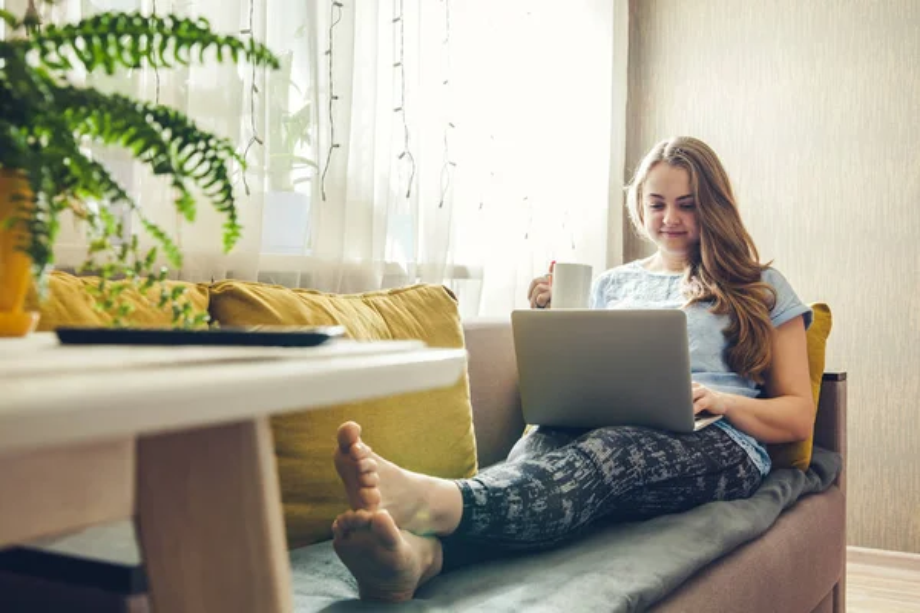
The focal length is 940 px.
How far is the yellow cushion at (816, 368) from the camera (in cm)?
199.4
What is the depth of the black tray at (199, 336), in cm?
62.5
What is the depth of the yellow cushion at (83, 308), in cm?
111.2
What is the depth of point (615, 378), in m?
1.536
